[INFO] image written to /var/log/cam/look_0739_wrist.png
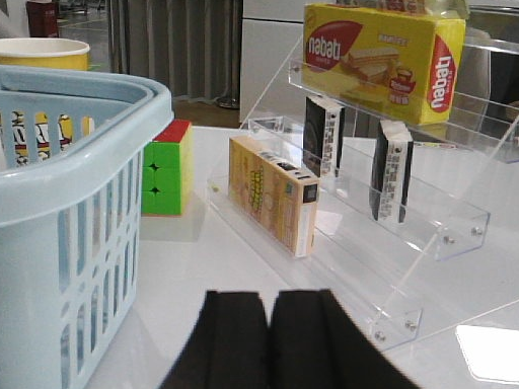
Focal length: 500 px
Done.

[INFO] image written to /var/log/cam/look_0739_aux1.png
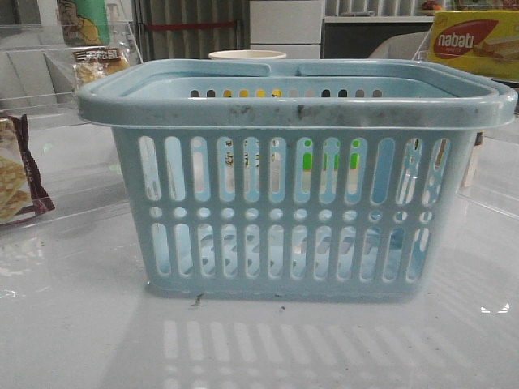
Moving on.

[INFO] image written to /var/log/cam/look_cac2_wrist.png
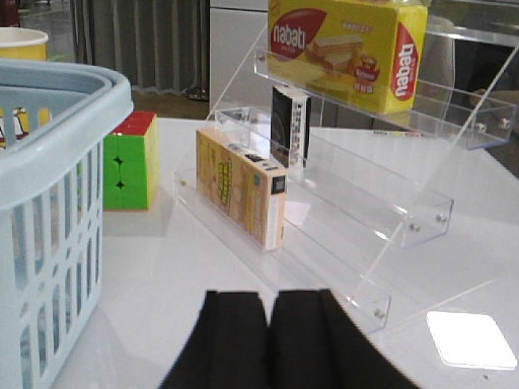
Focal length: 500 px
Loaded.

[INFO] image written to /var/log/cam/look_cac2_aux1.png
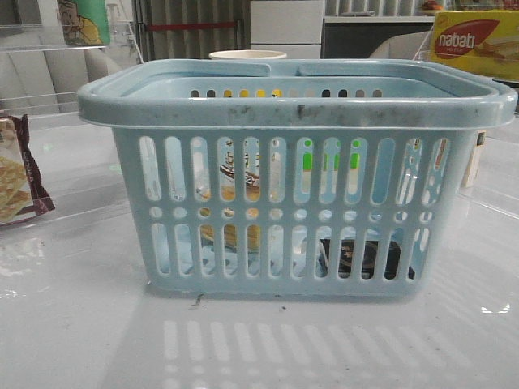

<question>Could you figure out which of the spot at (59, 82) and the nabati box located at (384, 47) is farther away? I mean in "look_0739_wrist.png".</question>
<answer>Seen from the camera, of the spot at (59, 82) and the nabati box located at (384, 47) the further one is the nabati box located at (384, 47).</answer>
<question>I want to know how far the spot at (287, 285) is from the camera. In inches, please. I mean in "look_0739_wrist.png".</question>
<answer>The depth of the spot at (287, 285) is 18.4 inches.</answer>
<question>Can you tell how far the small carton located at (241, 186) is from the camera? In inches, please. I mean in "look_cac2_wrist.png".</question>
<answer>Measured from the camera, the small carton located at (241, 186) is 20.0 inches away.</answer>
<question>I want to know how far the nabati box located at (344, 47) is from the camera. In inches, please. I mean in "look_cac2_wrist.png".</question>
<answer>The scene depth at the nabati box located at (344, 47) is 18.6 inches.</answer>
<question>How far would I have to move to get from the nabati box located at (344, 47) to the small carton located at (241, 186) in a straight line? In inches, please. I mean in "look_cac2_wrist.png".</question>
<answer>The 3D distance between the nabati box located at (344, 47) and the small carton located at (241, 186) comes to 6.6 inches.</answer>
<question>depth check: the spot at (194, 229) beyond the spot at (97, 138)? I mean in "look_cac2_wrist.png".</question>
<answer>Yes.</answer>
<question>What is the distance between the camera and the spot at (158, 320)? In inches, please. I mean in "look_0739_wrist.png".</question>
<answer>The spot at (158, 320) is at a depth of 16.1 inches.</answer>
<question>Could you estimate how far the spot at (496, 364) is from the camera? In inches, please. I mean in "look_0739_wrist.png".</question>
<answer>The camera is separated from the spot at (496, 364) by 15.1 inches.</answer>
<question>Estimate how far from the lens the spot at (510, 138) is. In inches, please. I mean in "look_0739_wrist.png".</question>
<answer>The camera's distance to the spot at (510, 138) comes out to 14.6 inches.</answer>
